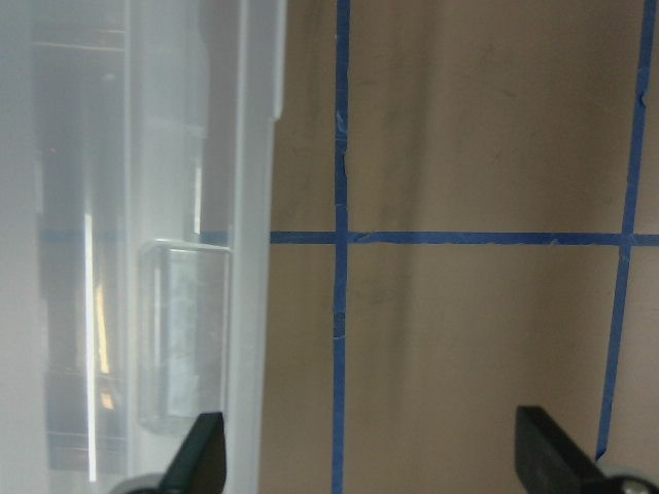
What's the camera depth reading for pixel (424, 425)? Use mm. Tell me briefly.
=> 415 millimeters or so.
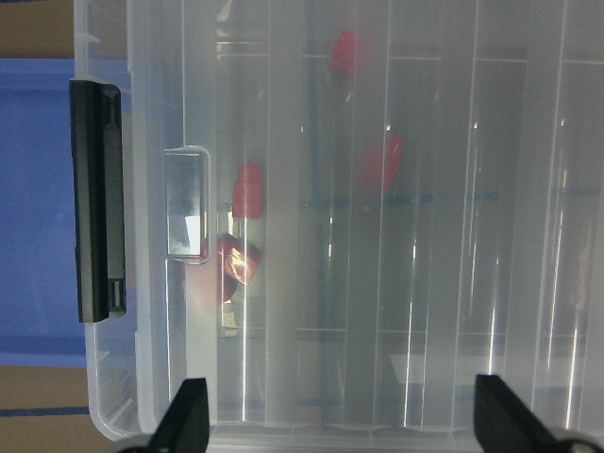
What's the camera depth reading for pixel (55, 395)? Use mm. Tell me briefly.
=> 517 millimeters or so.
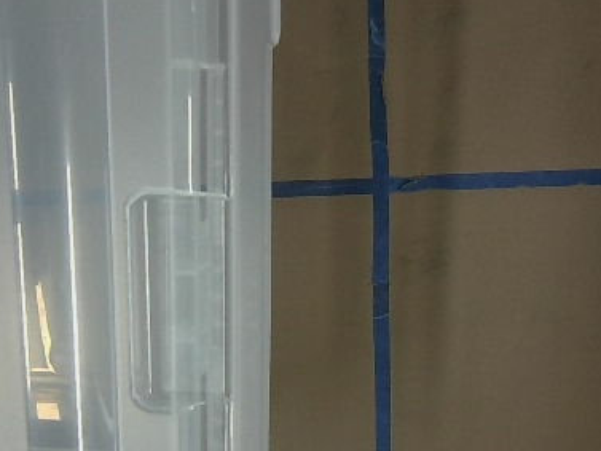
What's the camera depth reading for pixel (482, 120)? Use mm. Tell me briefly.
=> 444 millimeters or so.
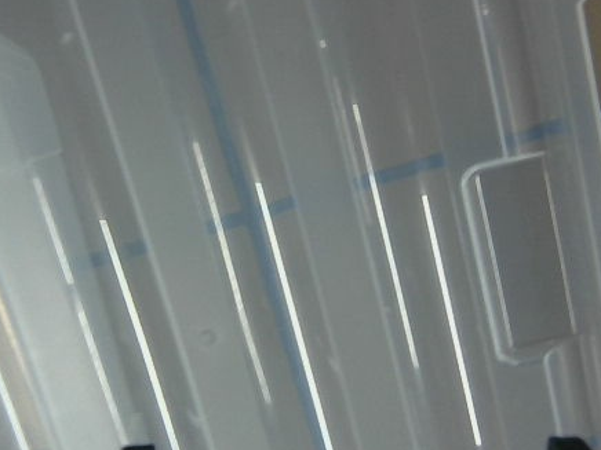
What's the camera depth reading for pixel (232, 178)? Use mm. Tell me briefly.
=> 434 millimeters or so.
